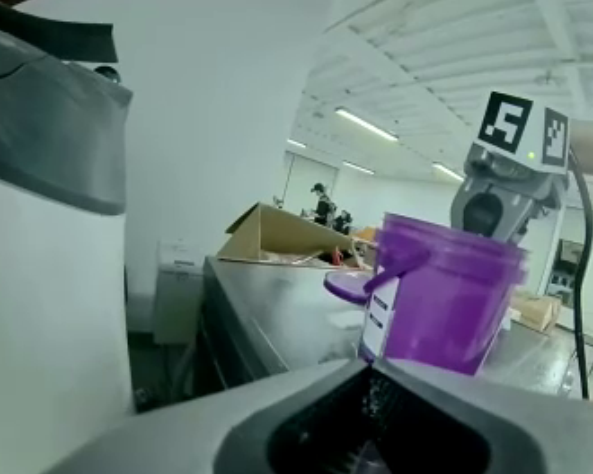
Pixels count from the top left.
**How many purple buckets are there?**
There is one purple bucket.

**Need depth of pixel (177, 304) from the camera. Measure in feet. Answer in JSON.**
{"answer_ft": 3.2}

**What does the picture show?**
A purple bucket stands on a shiny metal table next to a robotic device with black-and-white markers, with an open cardboard box behind it.

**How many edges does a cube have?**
Twelve edges

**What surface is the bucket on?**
A shiny metal table

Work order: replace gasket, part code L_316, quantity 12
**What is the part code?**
The part code is L_316.

